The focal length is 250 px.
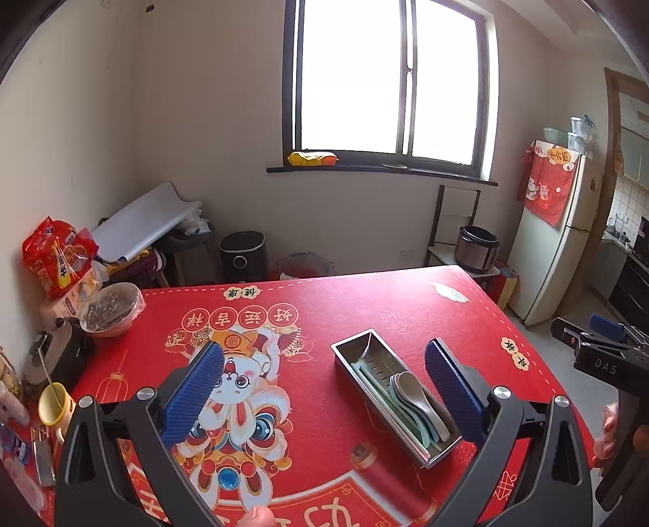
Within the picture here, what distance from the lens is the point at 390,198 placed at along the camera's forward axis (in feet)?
4.48

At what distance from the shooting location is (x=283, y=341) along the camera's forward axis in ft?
1.66

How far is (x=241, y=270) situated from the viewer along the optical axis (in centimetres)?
116.6

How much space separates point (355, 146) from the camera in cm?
131.7

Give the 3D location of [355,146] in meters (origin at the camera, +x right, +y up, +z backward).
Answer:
(0.190, 0.714, -1.320)

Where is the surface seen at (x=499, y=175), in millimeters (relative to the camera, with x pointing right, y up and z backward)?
(1293, 689, -1388)

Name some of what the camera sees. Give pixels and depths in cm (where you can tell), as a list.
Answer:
- steel utensil tray (348, 353)
- yellow mug (54, 405)
- covered bowl (111, 310): 44.5 cm
- air fryer (243, 255): 112.9 cm
- rice cooker (475, 248): 121.2 cm
- red printed tablecloth (316, 320): 56.3 cm

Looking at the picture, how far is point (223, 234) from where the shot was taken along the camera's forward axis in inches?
51.27

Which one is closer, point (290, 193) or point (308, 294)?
point (308, 294)

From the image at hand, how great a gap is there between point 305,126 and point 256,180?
0.41 meters

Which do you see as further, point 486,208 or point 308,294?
point 486,208

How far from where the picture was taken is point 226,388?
39.7 centimetres

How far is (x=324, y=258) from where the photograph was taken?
58.51 inches

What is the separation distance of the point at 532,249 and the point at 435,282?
4.552 ft

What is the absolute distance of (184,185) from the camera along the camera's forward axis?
112.4 cm

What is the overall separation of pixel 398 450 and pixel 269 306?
0.43 m

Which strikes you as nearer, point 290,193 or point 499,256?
point 290,193

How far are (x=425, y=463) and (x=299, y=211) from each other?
4.086ft
